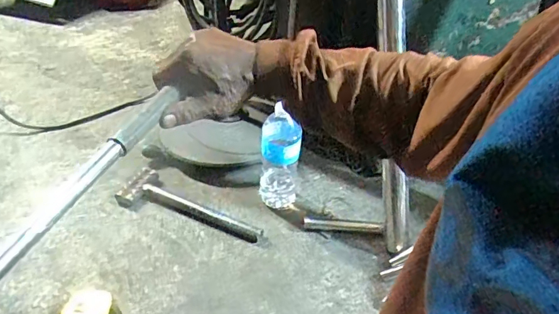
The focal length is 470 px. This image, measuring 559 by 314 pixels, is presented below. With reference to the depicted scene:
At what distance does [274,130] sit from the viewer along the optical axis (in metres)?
0.933

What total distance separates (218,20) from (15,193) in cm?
62.8

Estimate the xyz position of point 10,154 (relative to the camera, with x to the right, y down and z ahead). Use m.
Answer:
(-0.644, -0.007, 1.116)

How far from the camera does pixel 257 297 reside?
869mm

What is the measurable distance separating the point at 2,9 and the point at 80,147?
0.829 m

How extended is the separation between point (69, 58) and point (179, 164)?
702mm

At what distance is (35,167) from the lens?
3.567ft

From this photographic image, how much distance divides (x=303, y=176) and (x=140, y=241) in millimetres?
391

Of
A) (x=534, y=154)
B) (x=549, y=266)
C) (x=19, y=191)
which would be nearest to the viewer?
(x=549, y=266)

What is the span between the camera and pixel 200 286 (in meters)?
0.881

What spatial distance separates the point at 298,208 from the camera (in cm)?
102.7

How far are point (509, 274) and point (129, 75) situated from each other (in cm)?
144.9

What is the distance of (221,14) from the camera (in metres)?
1.199

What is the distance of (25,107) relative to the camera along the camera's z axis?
4.022 ft

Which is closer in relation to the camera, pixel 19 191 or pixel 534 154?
pixel 534 154

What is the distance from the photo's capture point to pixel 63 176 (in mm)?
1092

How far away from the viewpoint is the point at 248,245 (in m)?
0.949

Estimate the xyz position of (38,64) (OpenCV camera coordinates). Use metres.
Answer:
(-0.748, -0.286, 1.444)

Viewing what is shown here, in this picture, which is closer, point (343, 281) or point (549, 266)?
point (549, 266)

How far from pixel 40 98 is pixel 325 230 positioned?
890mm

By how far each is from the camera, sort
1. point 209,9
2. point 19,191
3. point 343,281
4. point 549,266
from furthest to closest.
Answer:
point 209,9 → point 19,191 → point 343,281 → point 549,266

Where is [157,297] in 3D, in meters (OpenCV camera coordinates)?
(-0.224, 0.257, 0.853)
